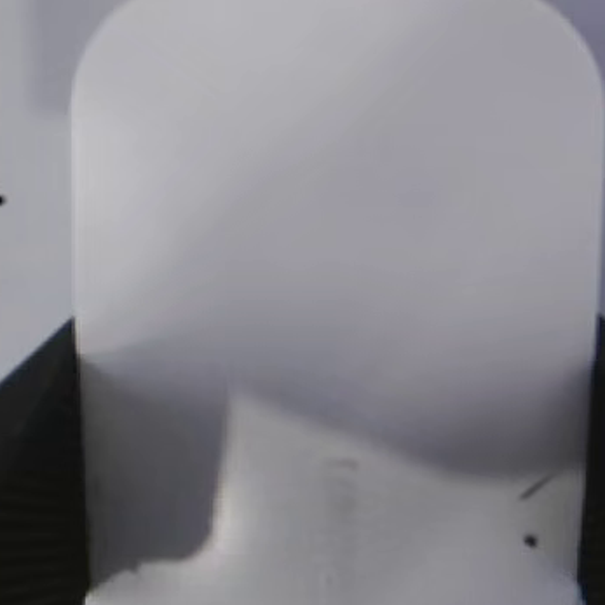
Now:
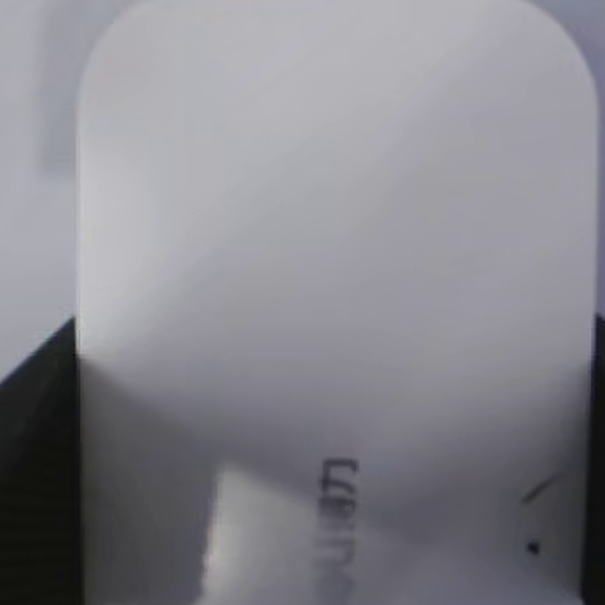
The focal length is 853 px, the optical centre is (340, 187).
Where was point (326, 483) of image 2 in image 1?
moved
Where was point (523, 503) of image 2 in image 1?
moved
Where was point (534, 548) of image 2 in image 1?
moved
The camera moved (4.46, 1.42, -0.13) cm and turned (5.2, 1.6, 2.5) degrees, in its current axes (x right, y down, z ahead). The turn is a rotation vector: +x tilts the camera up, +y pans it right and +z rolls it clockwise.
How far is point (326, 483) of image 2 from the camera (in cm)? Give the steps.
In image 1: it moved, so can't triangulate
Depth by eye ≈ 10.1 cm
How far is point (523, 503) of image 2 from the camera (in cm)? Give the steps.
In image 1: it moved, so can't triangulate
Depth by eye ≈ 10.2 cm
